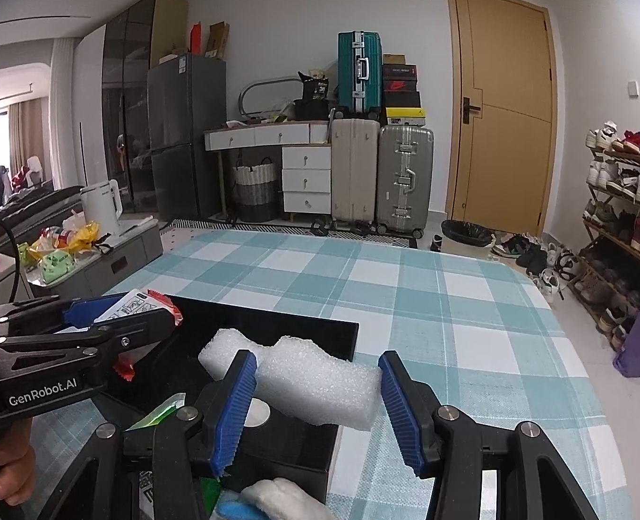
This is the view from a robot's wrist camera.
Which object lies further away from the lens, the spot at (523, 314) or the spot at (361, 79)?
spot at (361, 79)
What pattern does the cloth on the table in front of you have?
Checked pattern
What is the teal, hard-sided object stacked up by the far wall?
It is a suitcase.
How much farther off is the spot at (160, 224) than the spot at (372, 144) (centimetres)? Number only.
57
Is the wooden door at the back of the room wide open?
No, the door is closed.
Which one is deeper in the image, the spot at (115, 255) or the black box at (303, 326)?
spot at (115, 255)
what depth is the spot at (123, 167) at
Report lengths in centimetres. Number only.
236
